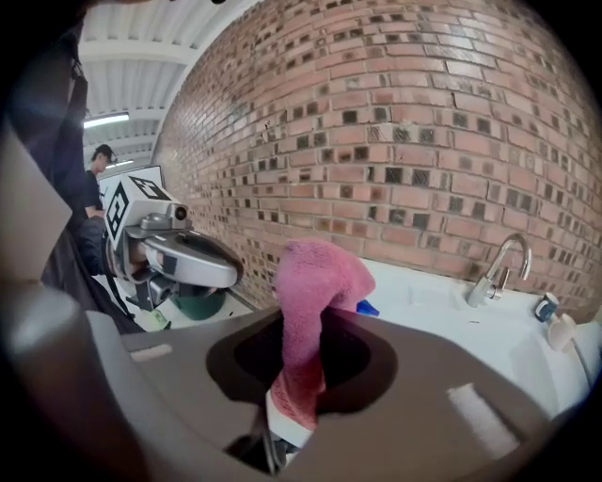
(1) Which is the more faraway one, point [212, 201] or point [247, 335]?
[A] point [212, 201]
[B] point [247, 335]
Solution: A
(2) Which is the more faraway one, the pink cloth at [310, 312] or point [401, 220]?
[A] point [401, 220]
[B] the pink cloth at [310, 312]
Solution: A
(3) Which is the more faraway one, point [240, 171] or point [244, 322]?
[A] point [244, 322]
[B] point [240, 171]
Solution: B
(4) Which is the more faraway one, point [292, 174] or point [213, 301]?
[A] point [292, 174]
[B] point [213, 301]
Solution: B
